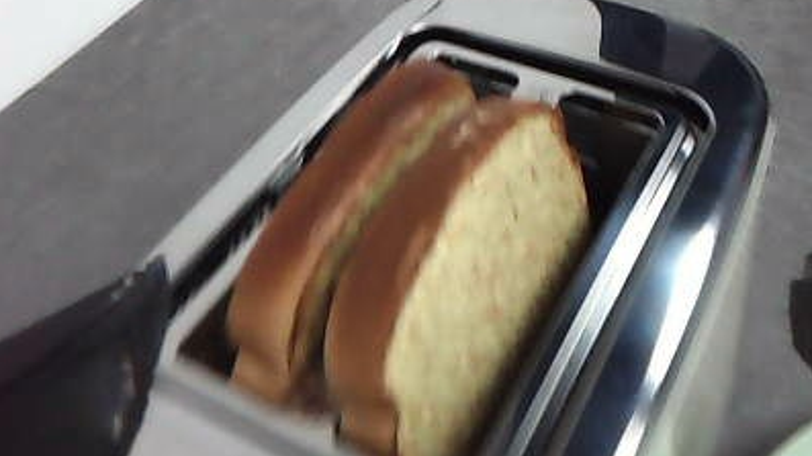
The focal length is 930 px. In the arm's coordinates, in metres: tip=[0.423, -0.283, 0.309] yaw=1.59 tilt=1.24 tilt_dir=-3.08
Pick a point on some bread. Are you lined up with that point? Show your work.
Bread: pixel (467, 295)
Where the gripper would land, going straight down: below the image
Error right in the image: about -0.018 m
Error up in the image: about 0.073 m
Image right, in the arm's axes = (cos(yaw), sin(yaw)) = (cos(1.59), sin(1.59)) = (-0.019, 1.000)
Image up, in the arm's axes = (-sin(yaw), cos(yaw)) = (-1.000, -0.019)
Move = error right * image right + error up * image up = -0.018 * (-0.019, 1.000) + 0.073 * (-1.000, -0.019) = (-0.073, -0.019) m
New position = tip + move = (0.423, -0.283) + (-0.073, -0.019) = (0.350, -0.302) m
Distance to move = sqrt((-0.073)^2 + (-0.019)^2) = 0.075 m
Lined up (within 0.02 m)? 0.075 >= 0.02, so no
